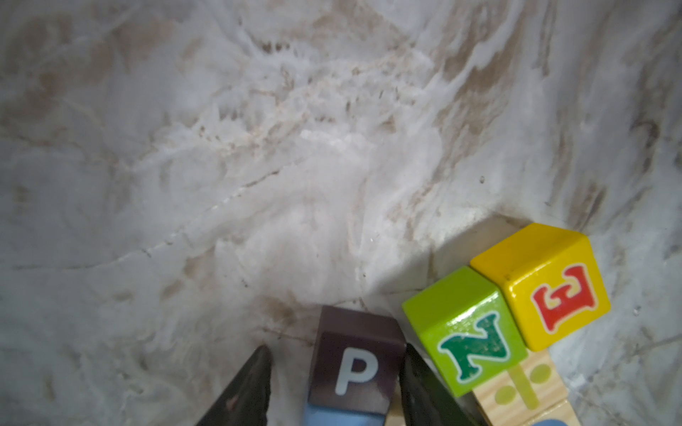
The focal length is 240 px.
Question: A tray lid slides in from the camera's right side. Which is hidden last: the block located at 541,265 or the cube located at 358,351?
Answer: The cube

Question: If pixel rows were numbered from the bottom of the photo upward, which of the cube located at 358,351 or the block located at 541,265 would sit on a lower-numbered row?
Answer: The cube

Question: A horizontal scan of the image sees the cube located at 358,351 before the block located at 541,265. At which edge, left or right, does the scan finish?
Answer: Right

